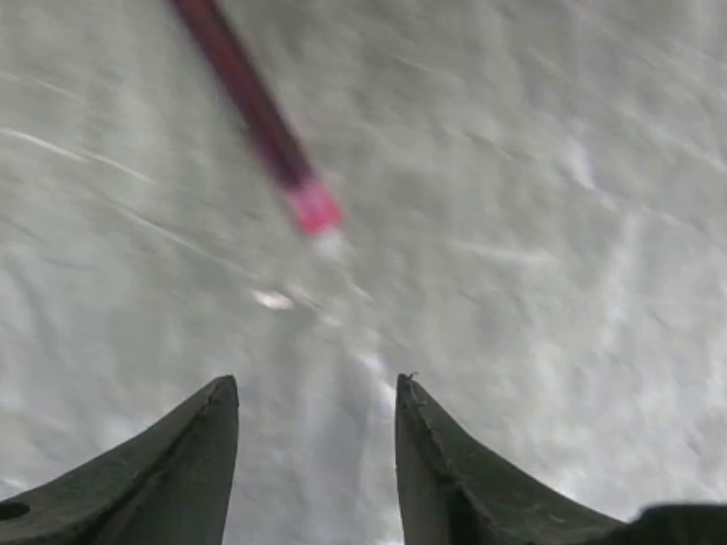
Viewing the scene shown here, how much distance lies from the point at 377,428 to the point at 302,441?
0.83 inches

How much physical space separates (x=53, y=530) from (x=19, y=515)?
0.034 feet

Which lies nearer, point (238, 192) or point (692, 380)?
point (238, 192)

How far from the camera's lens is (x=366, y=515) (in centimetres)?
18.8

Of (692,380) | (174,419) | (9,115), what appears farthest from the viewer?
(692,380)

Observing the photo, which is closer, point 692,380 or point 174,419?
point 174,419

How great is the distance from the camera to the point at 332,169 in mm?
156

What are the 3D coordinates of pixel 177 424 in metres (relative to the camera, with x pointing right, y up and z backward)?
(-0.032, -0.026, -0.110)

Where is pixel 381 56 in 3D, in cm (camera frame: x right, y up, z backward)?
(0.4, 4.8, -15.1)

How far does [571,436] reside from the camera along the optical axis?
197mm

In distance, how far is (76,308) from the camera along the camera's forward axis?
0.495ft

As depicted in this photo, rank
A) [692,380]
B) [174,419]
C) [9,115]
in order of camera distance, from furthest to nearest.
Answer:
1. [692,380]
2. [9,115]
3. [174,419]

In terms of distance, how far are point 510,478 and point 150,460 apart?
0.05 metres

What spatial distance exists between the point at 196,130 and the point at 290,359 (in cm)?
6.0

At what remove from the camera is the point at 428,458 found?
9.6 cm

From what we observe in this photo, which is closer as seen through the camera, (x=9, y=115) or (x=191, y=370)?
(x=9, y=115)

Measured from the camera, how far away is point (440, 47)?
15.4cm

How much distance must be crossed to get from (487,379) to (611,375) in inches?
1.55

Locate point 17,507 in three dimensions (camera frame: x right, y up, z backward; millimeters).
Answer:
(-41, -28, -75)

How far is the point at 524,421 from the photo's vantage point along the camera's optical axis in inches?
7.54

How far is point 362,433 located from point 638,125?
0.11 meters

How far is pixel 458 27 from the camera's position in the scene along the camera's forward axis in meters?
0.15

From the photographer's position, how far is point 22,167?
140mm
